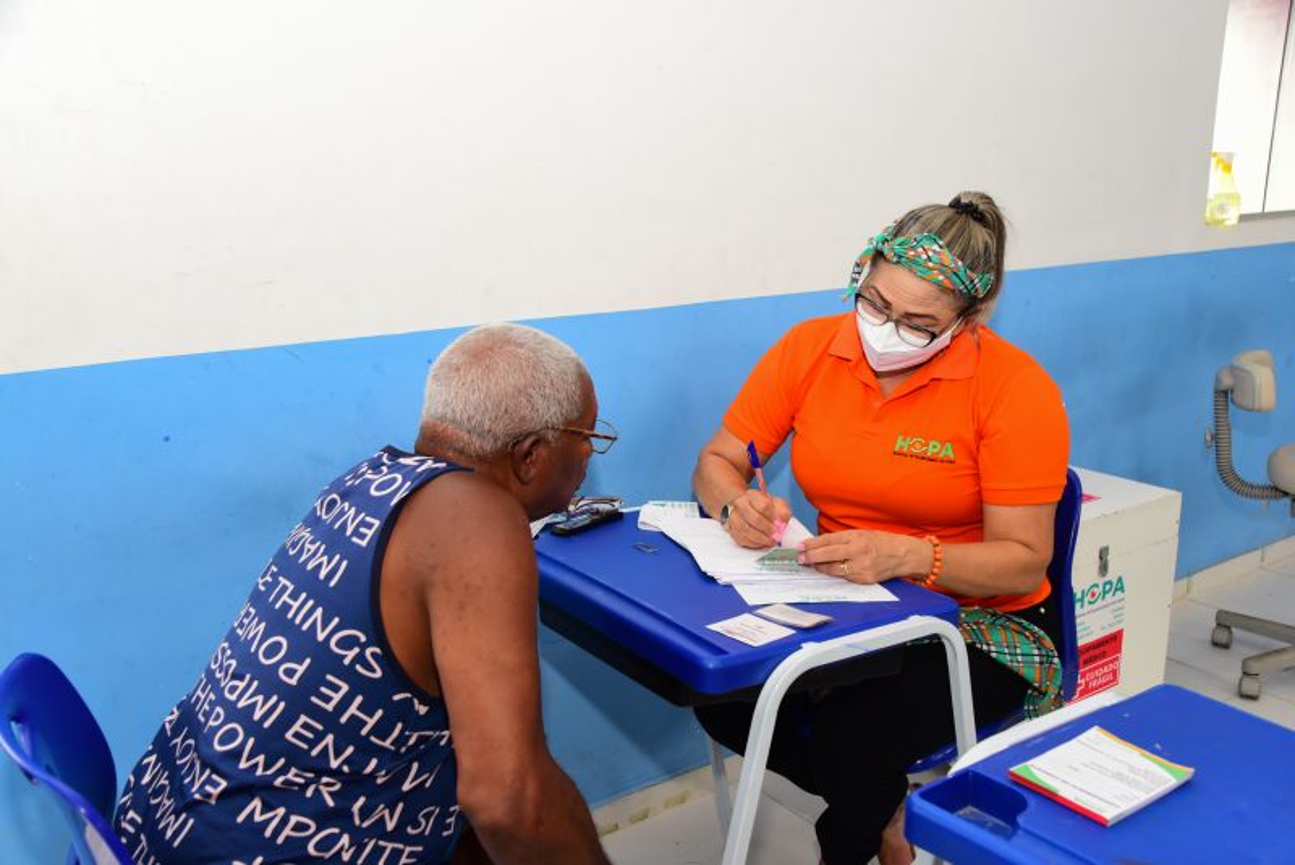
<question>Estimate, in the real 3D scene, the distance from the white face mask seen at (895, 347) to the eyeglasses seen at (900, 326). I need it in centimetres. Digits only.</question>
<answer>3</answer>
<question>Need depth of the green patterned headband from the camera. I need it in centimetres. Digits only.</question>
<answer>234</answer>
<question>Work out how far the white paper seen at (1103, 775) is from the green patterned headband seen at (923, 263). I need it in centimetres. Digits only.</question>
<answer>88</answer>
<question>Which of the white paper seen at (1103, 775) and the eyeglasses seen at (900, 326) is the camera farther from?</question>
<answer>eyeglasses</answer>
<question>Can you tell how far the surface at (538, 272) is from the camera? I need it in centimetres. Digits only.</question>
<answer>256</answer>
<question>i need the depth for the surface at (21, 438)
I need it in centimetres. Digits only.</question>
<answer>218</answer>
<question>distance camera the white face mask
I need it in centimetres. Digits only.</question>
<answer>239</answer>
<question>in the picture how much farther away the surface at (590, 83) is than the surface at (488, 530)
I need it in centimetres. Digits only.</question>
<answer>76</answer>
